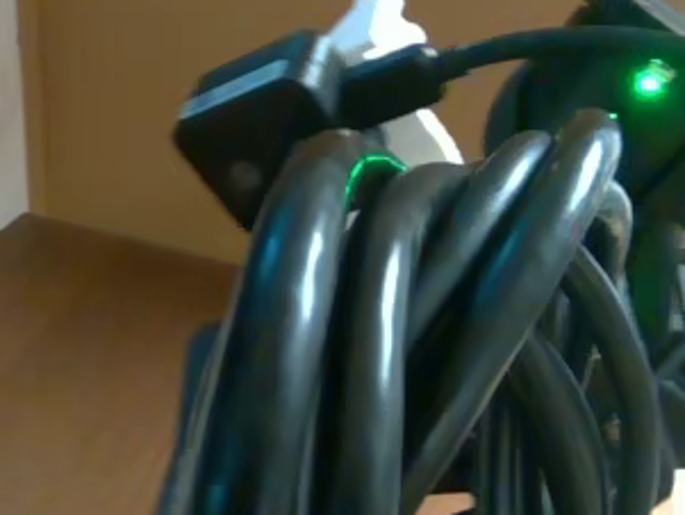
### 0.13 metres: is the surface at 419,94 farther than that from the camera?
yep

